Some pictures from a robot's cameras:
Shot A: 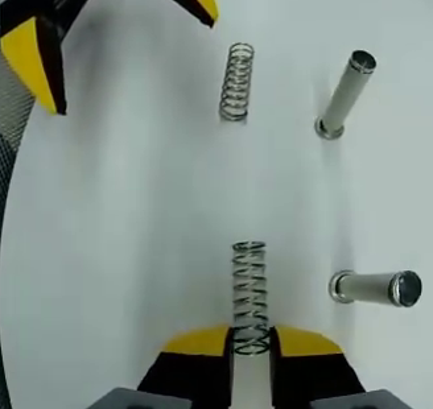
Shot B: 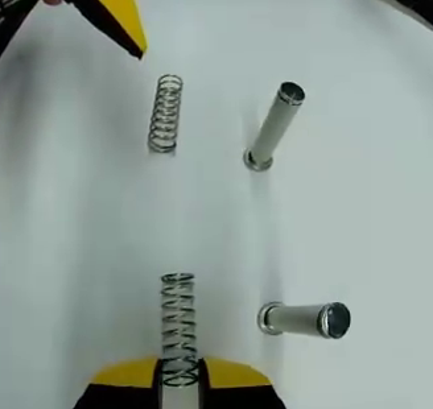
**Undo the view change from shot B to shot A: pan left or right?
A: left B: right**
B

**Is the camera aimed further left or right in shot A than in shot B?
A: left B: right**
A

